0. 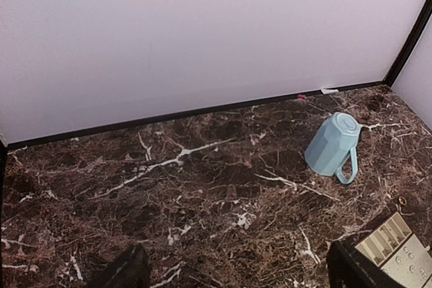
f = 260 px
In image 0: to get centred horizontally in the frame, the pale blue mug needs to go left.
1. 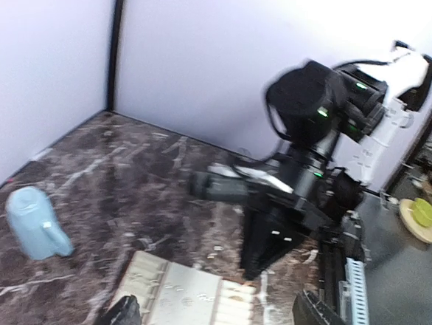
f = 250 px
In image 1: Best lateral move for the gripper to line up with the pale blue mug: left.
